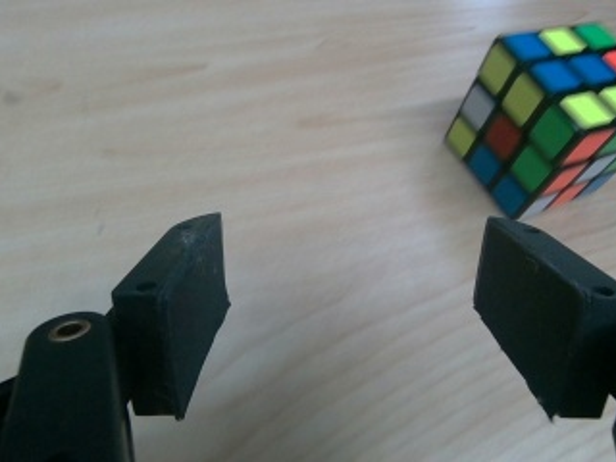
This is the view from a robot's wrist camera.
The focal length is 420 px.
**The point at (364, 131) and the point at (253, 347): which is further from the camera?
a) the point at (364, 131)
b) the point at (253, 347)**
a

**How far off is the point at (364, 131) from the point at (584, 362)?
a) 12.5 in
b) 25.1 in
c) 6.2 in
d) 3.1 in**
c

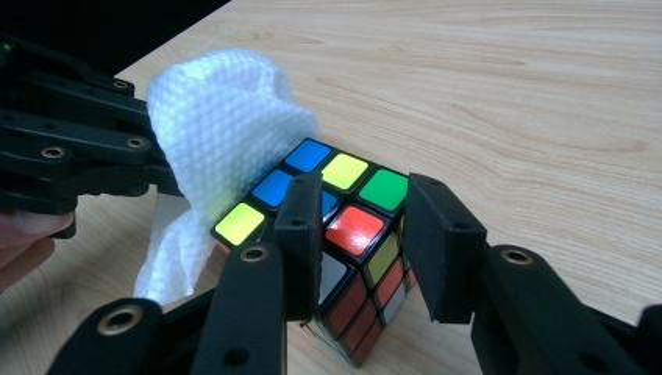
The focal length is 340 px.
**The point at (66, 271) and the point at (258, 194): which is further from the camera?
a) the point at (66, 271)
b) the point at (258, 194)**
a

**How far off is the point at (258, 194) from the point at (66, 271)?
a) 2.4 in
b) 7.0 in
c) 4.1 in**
b

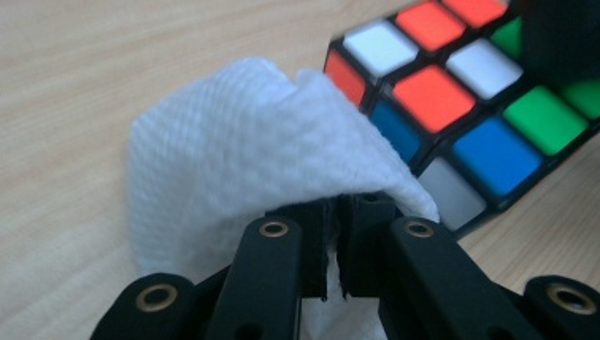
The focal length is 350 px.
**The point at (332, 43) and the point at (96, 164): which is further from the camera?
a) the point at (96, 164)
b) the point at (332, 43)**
a

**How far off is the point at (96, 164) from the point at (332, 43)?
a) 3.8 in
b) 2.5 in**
a

